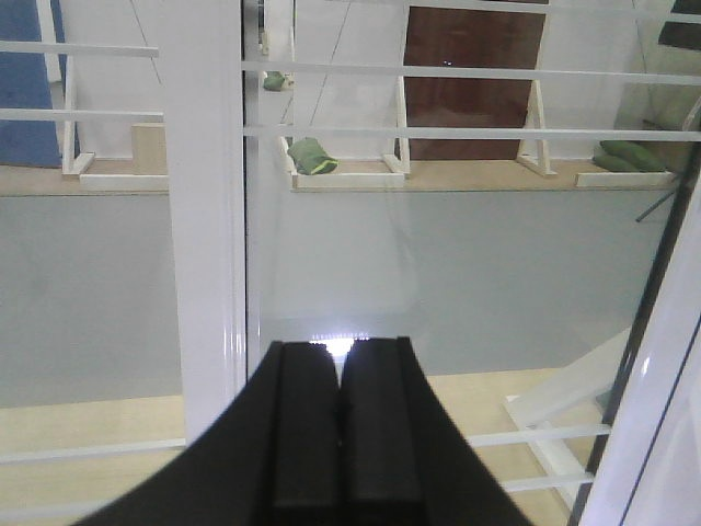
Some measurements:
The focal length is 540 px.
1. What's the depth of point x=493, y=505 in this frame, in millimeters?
70 millimeters
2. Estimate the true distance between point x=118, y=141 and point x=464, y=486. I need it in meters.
0.533 meters
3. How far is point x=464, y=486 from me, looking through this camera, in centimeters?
7.3 centimeters
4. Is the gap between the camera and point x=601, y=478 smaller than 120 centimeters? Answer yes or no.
yes
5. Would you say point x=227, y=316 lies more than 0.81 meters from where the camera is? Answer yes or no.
no
